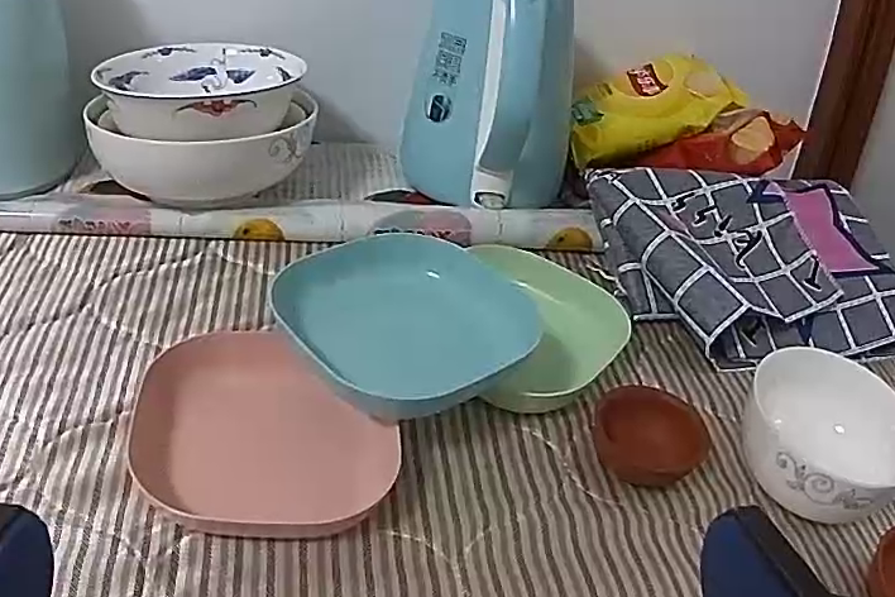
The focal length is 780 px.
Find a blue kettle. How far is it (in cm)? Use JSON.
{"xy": [493, 86], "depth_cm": 57.9}
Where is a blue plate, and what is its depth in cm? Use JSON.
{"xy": [408, 326], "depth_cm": 46.7}
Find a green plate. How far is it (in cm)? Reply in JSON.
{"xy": [584, 326], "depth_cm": 53.0}
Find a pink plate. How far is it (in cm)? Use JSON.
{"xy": [240, 440], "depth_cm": 42.5}
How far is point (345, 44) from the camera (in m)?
0.716
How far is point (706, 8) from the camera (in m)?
0.720
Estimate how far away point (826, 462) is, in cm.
42.5
